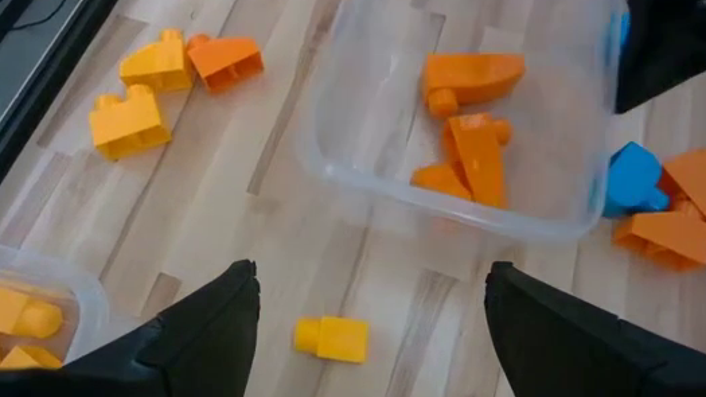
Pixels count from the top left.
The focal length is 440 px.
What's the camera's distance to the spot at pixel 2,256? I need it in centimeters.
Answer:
About 23.4 cm
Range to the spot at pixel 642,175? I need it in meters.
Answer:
About 0.393 m
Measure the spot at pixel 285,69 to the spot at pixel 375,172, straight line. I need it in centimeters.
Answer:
About 15.0 cm
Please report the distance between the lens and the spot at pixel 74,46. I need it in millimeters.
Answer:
About 449 mm
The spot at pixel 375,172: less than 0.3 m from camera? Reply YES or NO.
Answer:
NO
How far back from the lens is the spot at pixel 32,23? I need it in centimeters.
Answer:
About 148.9 cm
